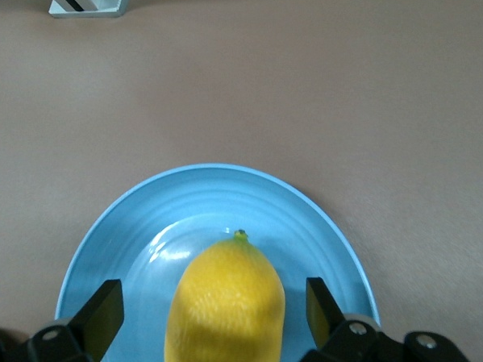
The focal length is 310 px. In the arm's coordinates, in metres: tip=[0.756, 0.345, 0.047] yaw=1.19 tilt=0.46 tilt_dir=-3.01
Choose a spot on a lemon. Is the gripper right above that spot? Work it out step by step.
Lemon: pixel (225, 301)
Going straight down, the gripper lands at: (215, 283)
Gap right in the image ≈ 0.010 m
Gap up in the image ≈ -0.006 m
Image right, in the arm's axes = (cos(yaw), sin(yaw)) = (cos(1.19), sin(1.19)) = (0.372, 0.928)
Image up, in the arm's axes = (-sin(yaw), cos(yaw)) = (-0.928, 0.372)
Move = gap right × image right + gap up × image up = 0.010 × (0.372, 0.928) + (-0.006) × (-0.928, 0.372) = (0.009, 0.007) m
New position = tip + move = (0.756, 0.345) + (0.009, 0.007) = (0.765, 0.352) m
Length of the move = √(0.009² + 0.007²) = 0.011 m
Lined up (within 0.02 m)? 0.011 < 0.02, so yes
